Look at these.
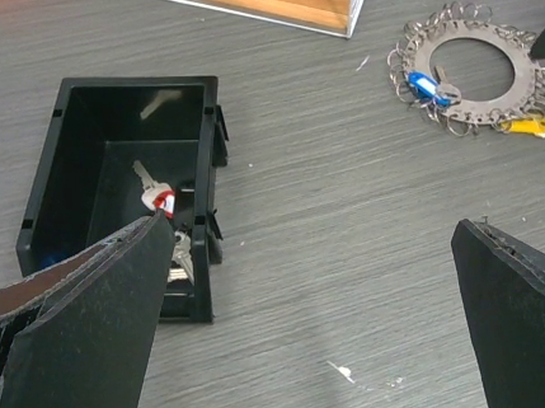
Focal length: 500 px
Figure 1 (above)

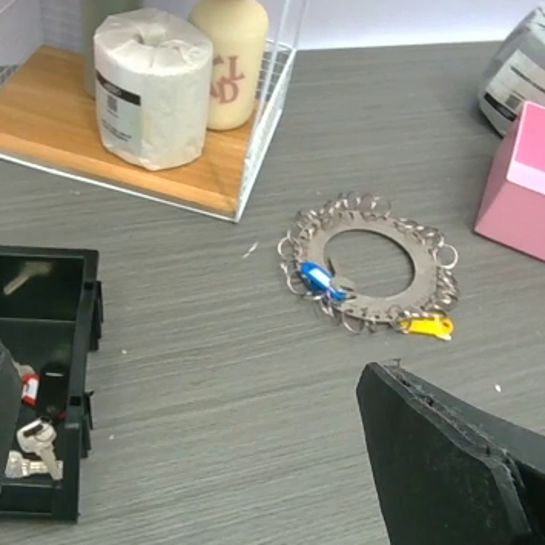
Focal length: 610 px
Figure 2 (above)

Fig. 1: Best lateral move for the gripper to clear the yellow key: left.
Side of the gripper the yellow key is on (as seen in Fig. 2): right
